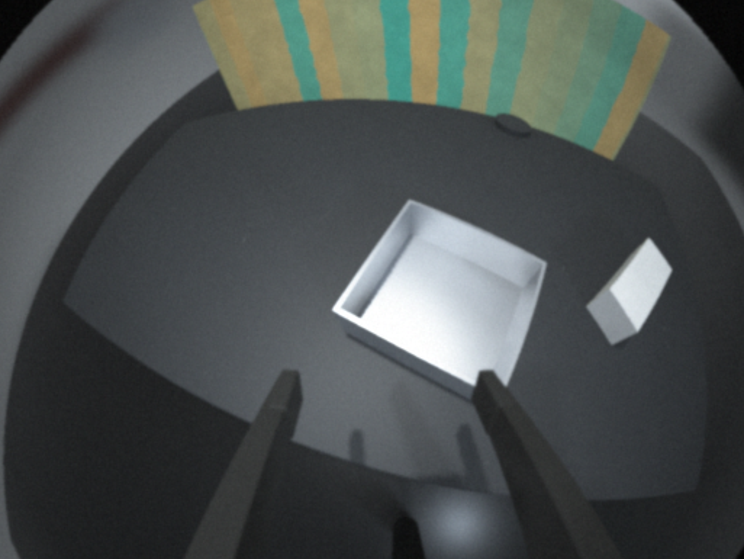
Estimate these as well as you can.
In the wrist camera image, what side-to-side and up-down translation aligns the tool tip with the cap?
right: 21.5cm, then up: 20.2cm
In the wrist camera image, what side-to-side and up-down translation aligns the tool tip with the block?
right: 23.4cm, then up: 1.5cm
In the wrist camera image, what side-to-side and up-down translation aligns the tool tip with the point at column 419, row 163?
right: 5.7cm, then up: 11.2cm
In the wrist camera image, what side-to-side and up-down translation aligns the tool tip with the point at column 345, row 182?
left: 3.2cm, then up: 8.4cm
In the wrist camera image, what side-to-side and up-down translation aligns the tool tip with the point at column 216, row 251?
left: 17.9cm, then up: 1.6cm
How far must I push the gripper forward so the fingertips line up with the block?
8.1cm
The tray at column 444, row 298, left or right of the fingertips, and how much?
right: 5.8cm
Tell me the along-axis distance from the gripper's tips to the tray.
13.3cm
